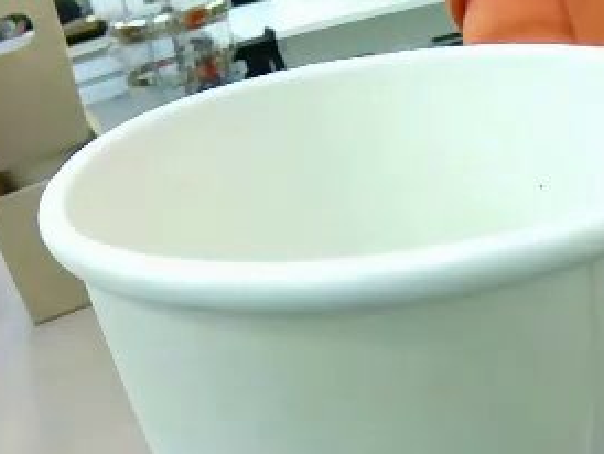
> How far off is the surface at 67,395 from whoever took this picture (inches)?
17.0 in
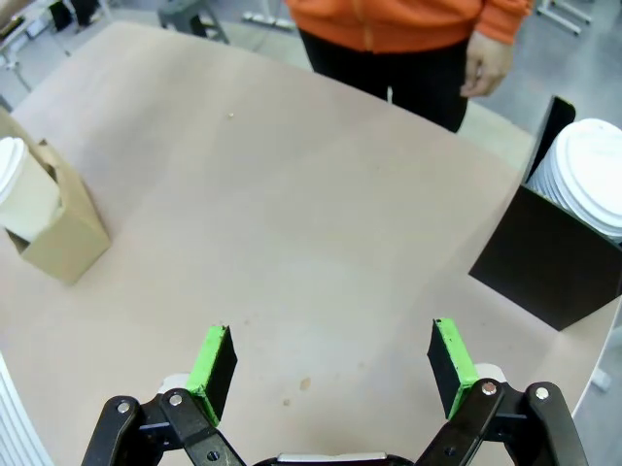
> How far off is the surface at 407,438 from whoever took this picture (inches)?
10.0 in
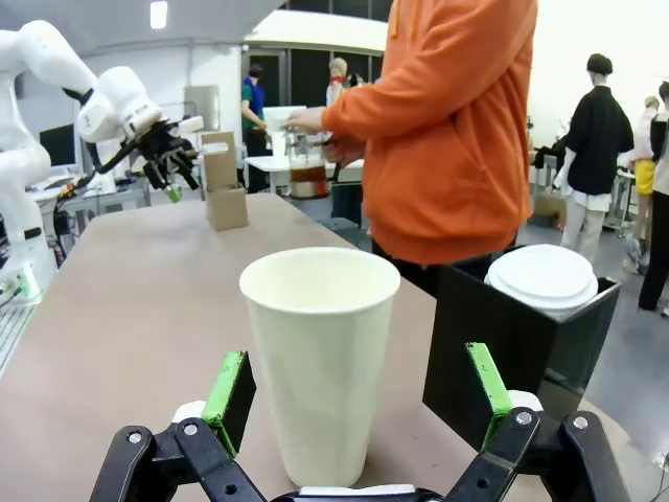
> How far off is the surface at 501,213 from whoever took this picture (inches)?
24.0 in
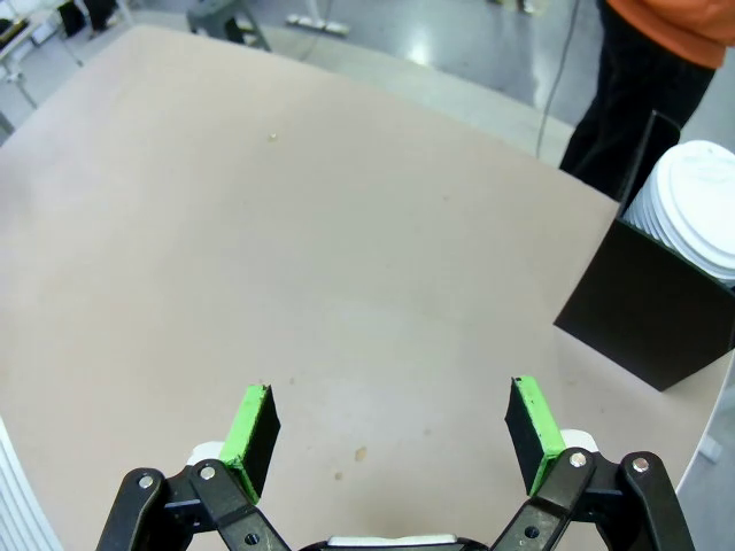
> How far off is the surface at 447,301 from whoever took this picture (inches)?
13.0 in
